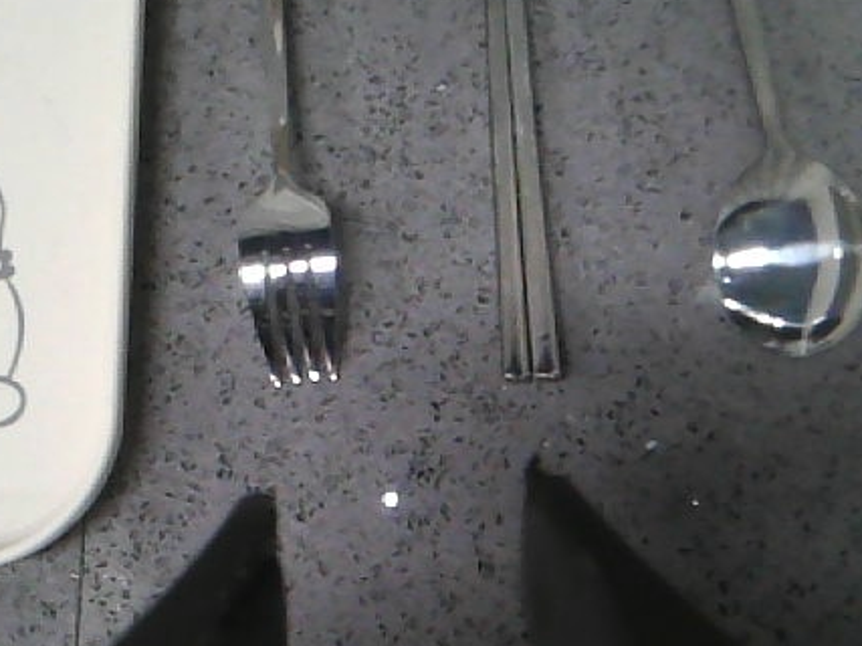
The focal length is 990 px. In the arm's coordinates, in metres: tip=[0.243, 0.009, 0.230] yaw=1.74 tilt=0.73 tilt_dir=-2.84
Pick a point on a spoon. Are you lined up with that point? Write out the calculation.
Spoon: pixel (792, 259)
Spot straight below the gripper: (471, 608)
Gap right in the picture ≈ 0.082 m
Gap up in the picture ≈ 0.079 m
Picture right, in the arm's axes = (cos(yaw), sin(yaw)) = (cos(1.74), sin(1.74)) = (-0.168, 0.986)
Picture up, in the arm's axes = (-sin(yaw), cos(yaw)) = (-0.986, -0.168)
Move = gap right · picture right + gap up · picture up = 0.082 · (-0.168, 0.986) + 0.079 · (-0.986, -0.168) = (-0.092, 0.068) m
New position = tip + move = (0.243, 0.009) + (-0.092, 0.068) = (0.151, 0.077) m
Distance to move = √((-0.092)² + 0.068²) = 0.114 m
Lined up (within 0.02 m)? 0.114 ≥ 0.02, so no
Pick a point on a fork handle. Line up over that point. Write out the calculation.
Fork handle: pixel (277, 35)
Spot straight below the gripper: (471, 608)
Gap right in the picture ≈ -0.047 m
Gap up in the picture ≈ 0.154 m
Picture right, in the arm's axes = (cos(yaw), sin(yaw)) = (cos(1.74), sin(1.74)) = (-0.168, 0.986)
Picture up, in the arm's axes = (-sin(yaw), cos(yaw)) = (-0.986, -0.168)
Move = gap right · picture right + gap up · picture up = -0.047 · (-0.168, 0.986) + 0.154 · (-0.986, -0.168) = (-0.144, -0.072) m
New position = tip + move = (0.243, 0.009) + (-0.144, -0.072) = (0.099, -0.063) m
Distance to move = √((-0.144)² + (-0.072)²) = 0.161 m
Lined up before the move (within 0.02 m)? 0.161 ≥ 0.02, so no
